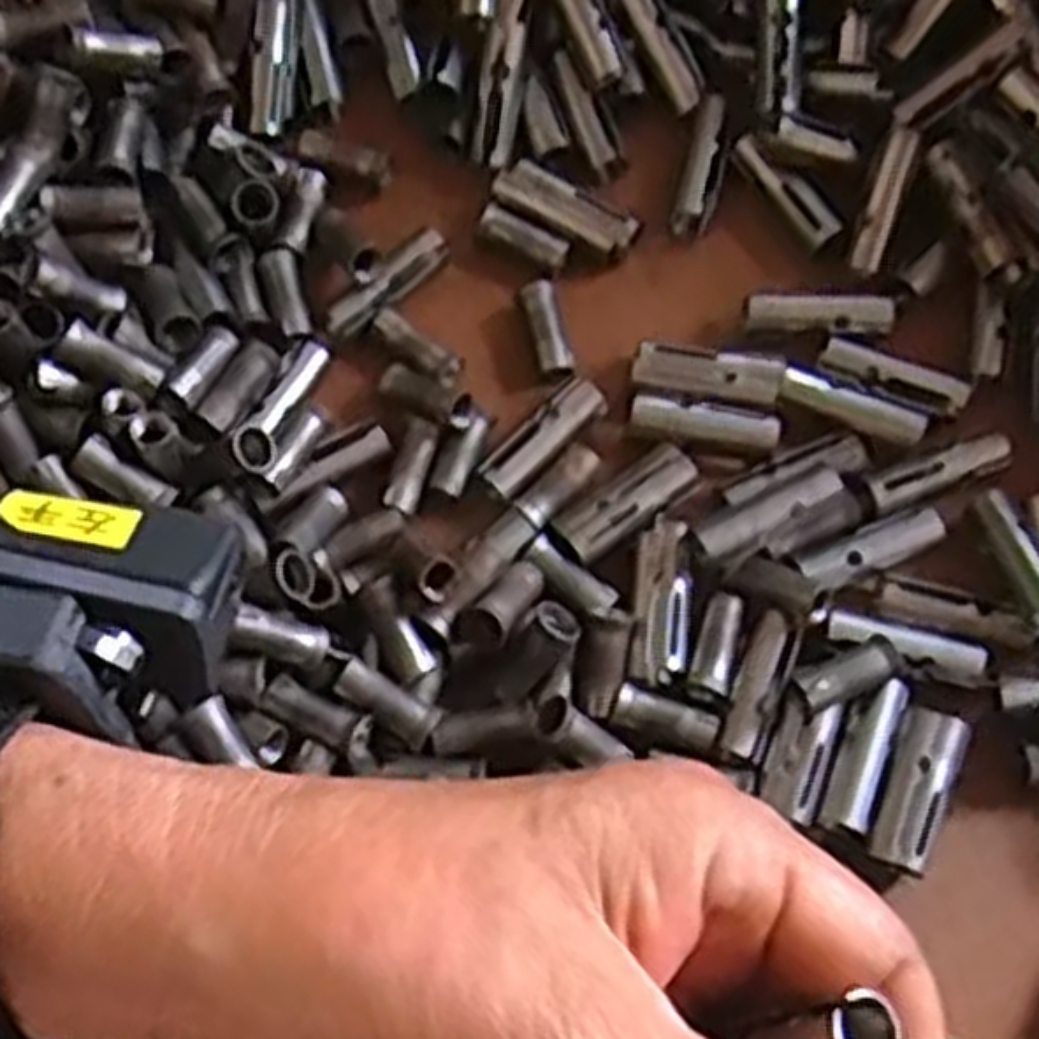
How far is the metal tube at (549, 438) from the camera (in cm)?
34.8
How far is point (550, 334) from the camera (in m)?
0.352
